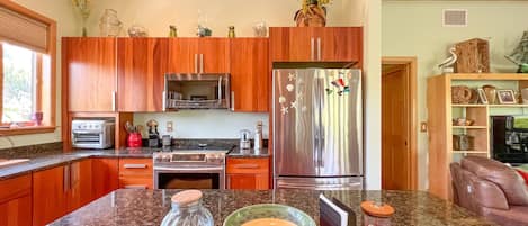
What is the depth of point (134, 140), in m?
3.46
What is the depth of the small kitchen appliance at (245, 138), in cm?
341.2
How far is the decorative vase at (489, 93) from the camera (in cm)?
351.2
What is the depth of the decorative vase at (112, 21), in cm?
351.8
